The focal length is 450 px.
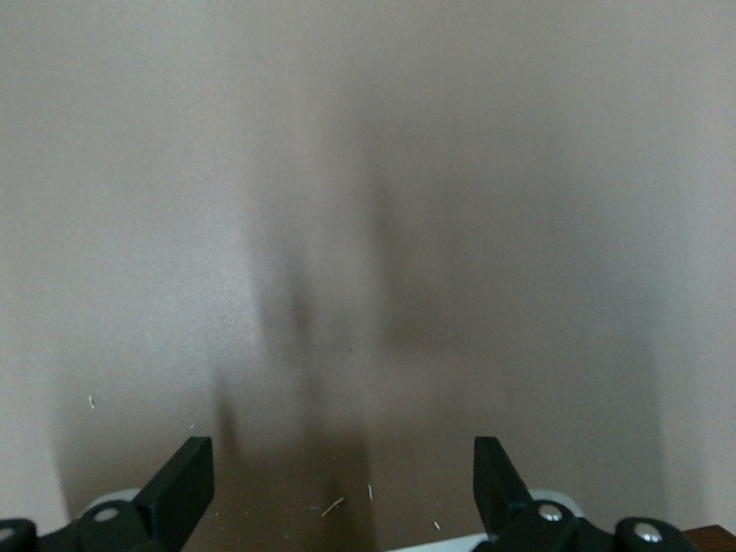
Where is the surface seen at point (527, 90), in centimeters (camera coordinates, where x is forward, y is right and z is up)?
(25.7, 9.0, 11.1)

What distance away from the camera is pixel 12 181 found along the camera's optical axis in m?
0.235

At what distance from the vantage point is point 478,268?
0.864 feet

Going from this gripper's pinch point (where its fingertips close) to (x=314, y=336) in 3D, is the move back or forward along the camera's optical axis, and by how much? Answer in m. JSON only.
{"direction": "forward", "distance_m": 0.093}

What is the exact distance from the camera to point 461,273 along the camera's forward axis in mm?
263

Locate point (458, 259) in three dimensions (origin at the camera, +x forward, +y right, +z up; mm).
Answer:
(262, 51, 13)

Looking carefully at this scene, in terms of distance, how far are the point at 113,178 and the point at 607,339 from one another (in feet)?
0.992

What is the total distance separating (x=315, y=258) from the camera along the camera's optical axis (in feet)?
0.832

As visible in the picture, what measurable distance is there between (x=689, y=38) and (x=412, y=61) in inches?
6.62

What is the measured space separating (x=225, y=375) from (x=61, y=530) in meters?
0.147

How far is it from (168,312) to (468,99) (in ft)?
0.683

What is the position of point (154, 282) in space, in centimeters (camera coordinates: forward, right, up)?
(24.6, -12.0, -0.1)

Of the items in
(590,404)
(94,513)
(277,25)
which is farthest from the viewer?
(590,404)

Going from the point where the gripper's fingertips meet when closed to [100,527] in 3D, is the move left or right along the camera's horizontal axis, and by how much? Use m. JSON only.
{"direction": "left", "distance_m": 0.052}

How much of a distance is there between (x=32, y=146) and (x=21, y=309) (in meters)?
0.088

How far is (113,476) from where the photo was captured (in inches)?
9.95

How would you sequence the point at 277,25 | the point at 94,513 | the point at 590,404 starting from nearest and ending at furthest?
the point at 94,513 → the point at 277,25 → the point at 590,404

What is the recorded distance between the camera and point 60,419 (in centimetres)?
24.7

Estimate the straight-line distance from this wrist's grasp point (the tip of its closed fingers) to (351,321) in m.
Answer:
0.102

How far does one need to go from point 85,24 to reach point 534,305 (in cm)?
29.1

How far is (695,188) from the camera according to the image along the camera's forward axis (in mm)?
271

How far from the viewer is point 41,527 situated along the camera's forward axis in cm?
25.1

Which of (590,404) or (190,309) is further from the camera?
(590,404)

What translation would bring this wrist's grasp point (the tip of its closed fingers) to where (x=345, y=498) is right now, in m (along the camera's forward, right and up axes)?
(0.103, -0.005, -0.069)

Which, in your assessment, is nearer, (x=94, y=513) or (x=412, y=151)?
(x=94, y=513)

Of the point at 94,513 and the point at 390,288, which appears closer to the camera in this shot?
the point at 94,513

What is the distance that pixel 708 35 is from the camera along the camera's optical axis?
10.40 inches
